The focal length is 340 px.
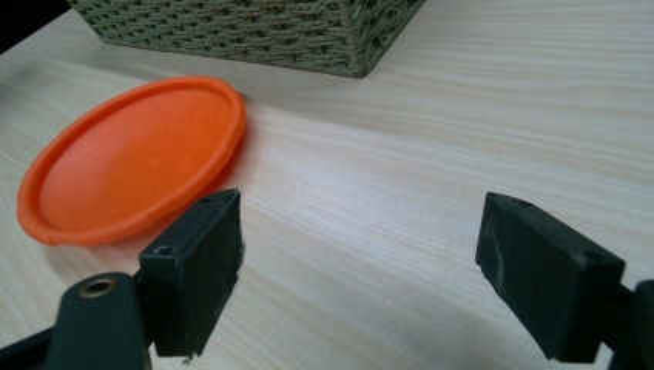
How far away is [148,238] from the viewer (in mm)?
193

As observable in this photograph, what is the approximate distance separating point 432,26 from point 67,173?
0.926ft

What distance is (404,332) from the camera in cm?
12.7

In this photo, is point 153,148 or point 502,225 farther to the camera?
point 153,148

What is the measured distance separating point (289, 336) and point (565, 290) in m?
0.10

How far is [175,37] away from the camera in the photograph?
31.6 centimetres

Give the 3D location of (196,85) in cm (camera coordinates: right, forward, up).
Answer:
(-10.2, 26.1, 7.8)

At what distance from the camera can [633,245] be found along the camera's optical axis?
0.12 metres

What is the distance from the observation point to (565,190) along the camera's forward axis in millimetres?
143

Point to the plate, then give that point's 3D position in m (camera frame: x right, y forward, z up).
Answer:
(134, 158), at (-0.137, 0.238, 0.019)

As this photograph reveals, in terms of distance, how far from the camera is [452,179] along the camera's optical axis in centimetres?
16.1

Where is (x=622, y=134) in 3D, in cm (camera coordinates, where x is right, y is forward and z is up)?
(13.4, 15.1, 2.3)

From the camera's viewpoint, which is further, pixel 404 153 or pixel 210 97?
pixel 210 97

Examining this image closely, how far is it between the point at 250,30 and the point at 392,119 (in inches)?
5.22

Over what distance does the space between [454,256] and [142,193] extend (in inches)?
7.37

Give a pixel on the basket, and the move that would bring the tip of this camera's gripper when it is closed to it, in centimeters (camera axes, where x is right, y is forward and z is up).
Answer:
(253, 30), offset (-6.3, 13.4, 12.1)

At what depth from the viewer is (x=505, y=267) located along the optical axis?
0.09 metres

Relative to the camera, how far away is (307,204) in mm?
177

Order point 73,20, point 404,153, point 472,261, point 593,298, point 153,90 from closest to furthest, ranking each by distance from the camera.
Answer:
point 593,298 → point 472,261 → point 404,153 → point 153,90 → point 73,20
